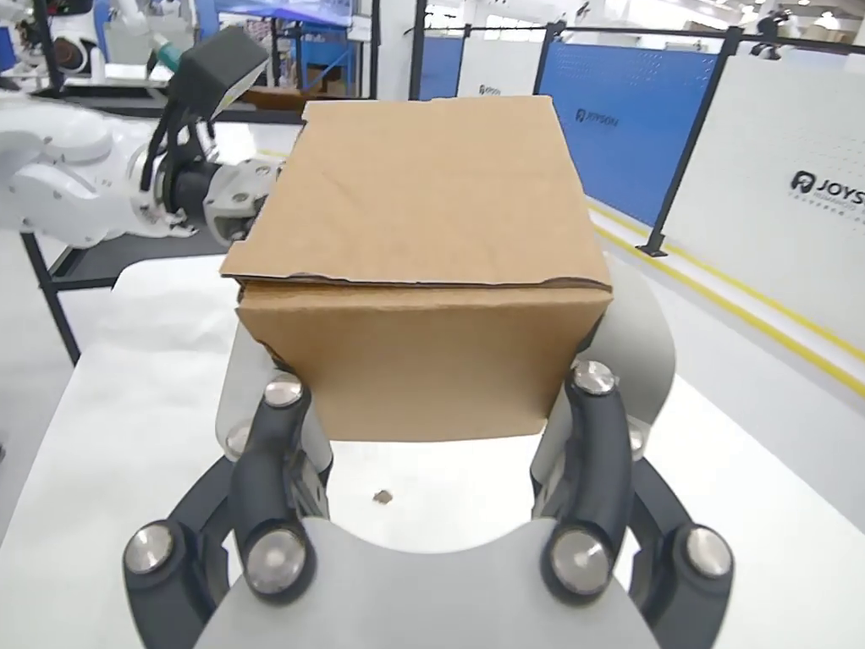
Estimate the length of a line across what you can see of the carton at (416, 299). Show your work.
Actual span ≈ 10.5 cm
Endpoints: (410, 102), (421, 441)
Apparent span = √((421 - 410)² + (441 - 102)²) = 339 px
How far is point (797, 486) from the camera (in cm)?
33.8
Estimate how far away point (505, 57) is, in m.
3.356
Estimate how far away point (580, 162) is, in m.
2.798
